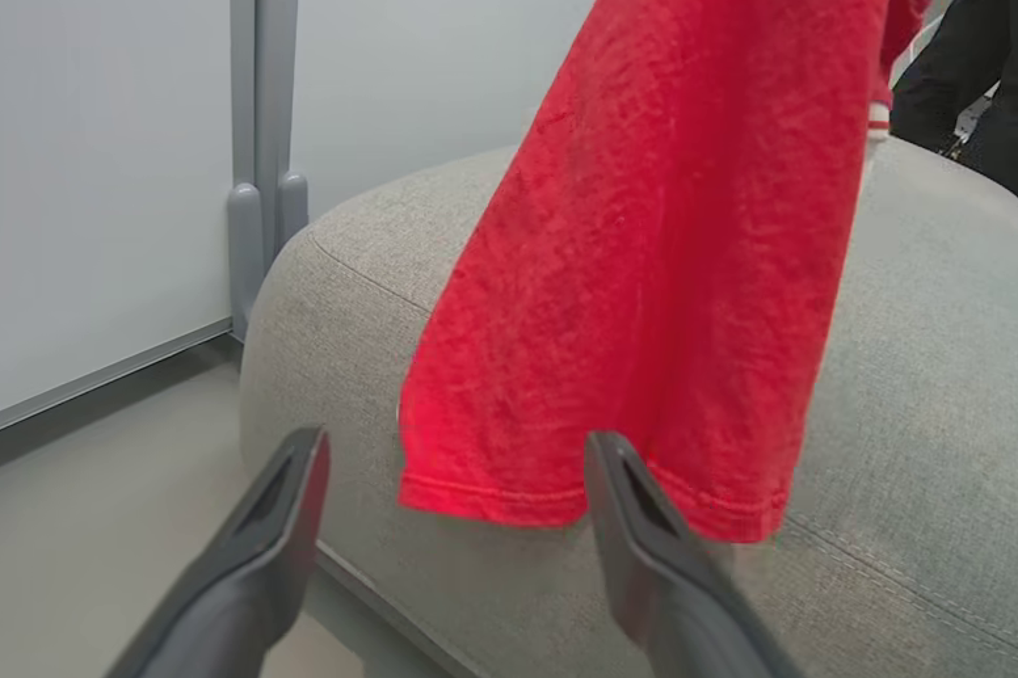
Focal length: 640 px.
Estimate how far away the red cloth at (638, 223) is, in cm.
26.5
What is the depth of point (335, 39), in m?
0.671
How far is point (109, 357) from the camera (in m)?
0.645
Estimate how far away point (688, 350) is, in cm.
27.2
